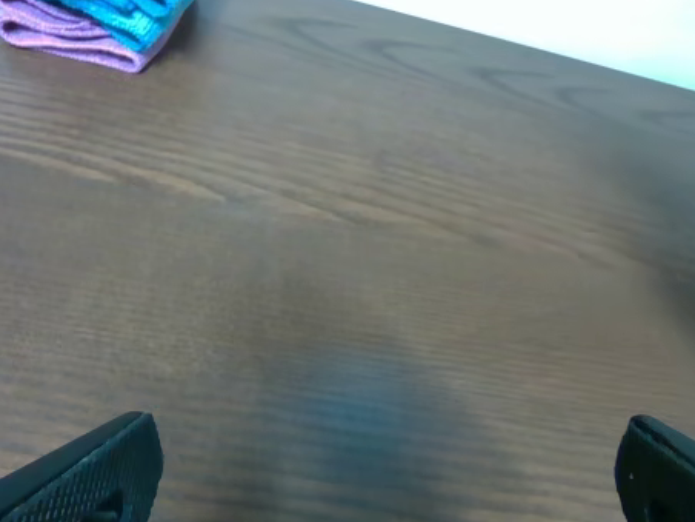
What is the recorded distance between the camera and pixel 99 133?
330 mm

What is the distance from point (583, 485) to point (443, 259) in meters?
0.147

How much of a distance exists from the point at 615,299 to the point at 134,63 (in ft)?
1.247

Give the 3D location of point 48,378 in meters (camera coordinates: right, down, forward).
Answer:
(-0.127, 0.050, 0.222)

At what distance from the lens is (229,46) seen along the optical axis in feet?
1.420

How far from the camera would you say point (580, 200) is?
0.386m

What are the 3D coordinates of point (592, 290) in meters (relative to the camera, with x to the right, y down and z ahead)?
(0.164, 0.020, 0.322)

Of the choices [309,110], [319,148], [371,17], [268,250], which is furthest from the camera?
[371,17]

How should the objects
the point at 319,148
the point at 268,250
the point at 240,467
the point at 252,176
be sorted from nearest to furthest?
1. the point at 240,467
2. the point at 268,250
3. the point at 252,176
4. the point at 319,148

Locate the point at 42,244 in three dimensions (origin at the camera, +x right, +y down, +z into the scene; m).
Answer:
(-0.156, -0.009, 0.266)

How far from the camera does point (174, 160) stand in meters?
0.327

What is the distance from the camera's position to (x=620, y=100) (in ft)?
1.737

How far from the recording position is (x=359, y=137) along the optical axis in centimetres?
38.2

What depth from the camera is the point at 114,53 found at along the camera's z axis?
1.224ft

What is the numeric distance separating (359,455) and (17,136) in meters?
0.275

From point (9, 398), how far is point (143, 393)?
5.1 cm

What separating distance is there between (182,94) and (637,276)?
354 millimetres

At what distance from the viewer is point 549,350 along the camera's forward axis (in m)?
0.281

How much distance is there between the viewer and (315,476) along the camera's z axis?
0.701 feet

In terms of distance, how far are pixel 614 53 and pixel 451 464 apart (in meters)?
0.566

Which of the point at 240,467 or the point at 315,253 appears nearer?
the point at 240,467

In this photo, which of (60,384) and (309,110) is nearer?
(60,384)

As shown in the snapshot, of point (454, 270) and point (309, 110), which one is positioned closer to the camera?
point (454, 270)
